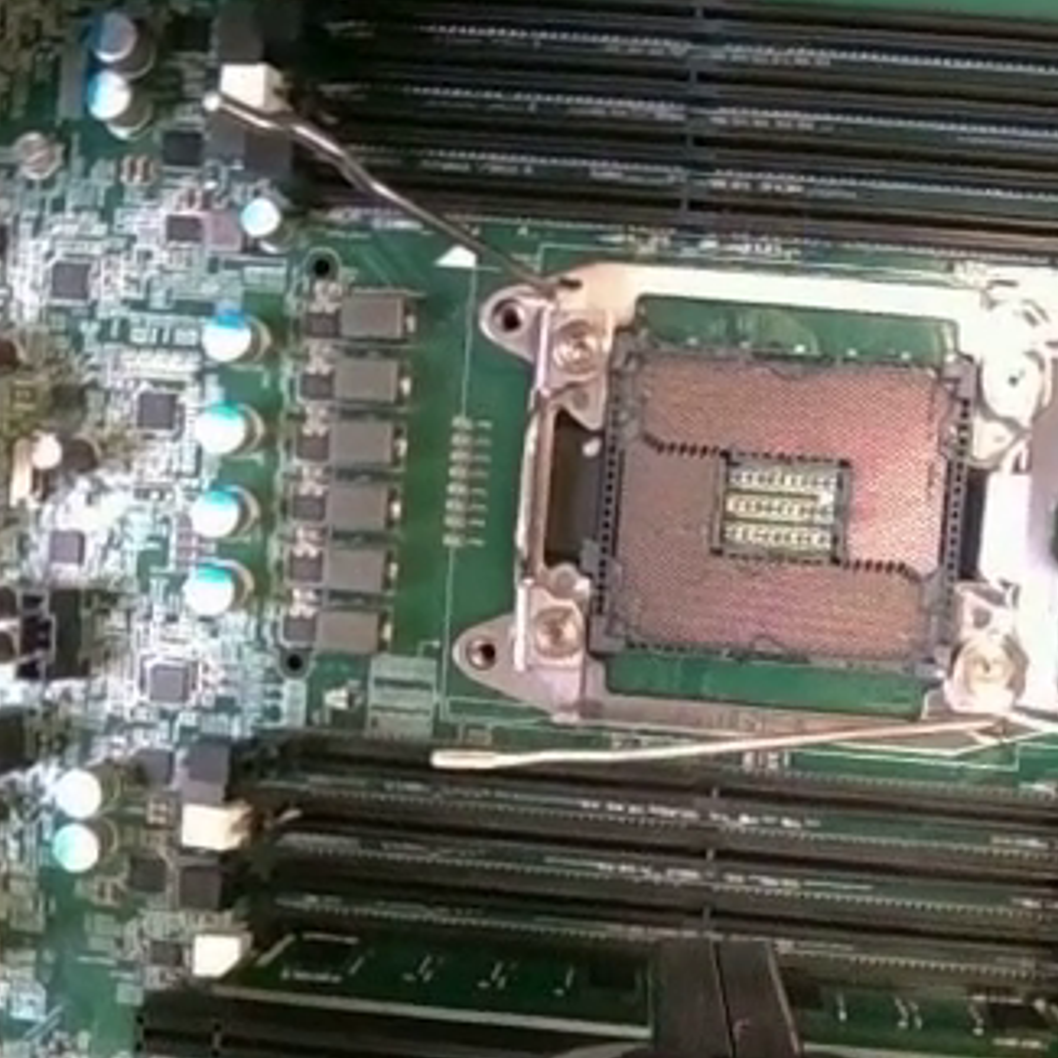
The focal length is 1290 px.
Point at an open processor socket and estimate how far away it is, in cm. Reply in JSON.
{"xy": [769, 509], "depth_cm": 21.1}
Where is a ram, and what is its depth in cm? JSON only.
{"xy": [460, 955], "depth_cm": 21.0}
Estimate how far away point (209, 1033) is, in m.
0.212
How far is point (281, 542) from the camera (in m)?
0.217
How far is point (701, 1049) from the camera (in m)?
0.117
